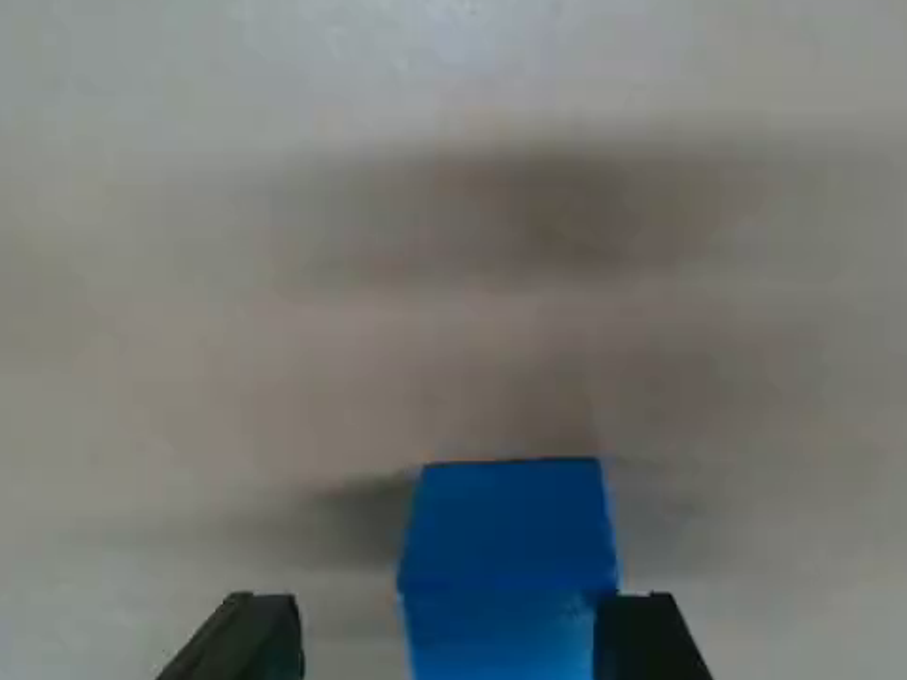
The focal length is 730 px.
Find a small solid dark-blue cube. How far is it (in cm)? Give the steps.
Location: (509, 556)
Endpoints: (403, 597), (615, 589)
Span in the image = sqrt((615 - 403)**2 + (597 - 589)**2) = 212 px
Actual span ~ 4.6 cm
Distance = focal length * actual span / span in the image = 730 * 4.6 / 212 = 15.8 cm
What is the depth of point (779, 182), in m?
0.17
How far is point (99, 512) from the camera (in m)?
0.21
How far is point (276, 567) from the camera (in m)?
0.22
